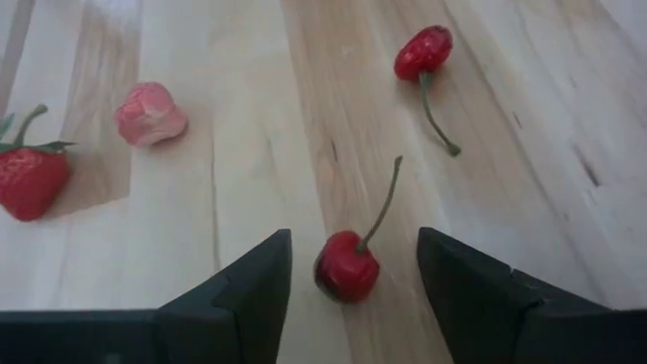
**The strawberry at column 34, row 167 is the target. Which way does the stem at column 362, row 247 have to move in the image to reach it, right or left?**
left

**Take the stem at column 362, row 247 as the reference point: in the frame, is the strawberry at column 34, row 167 up or down from it?**
up

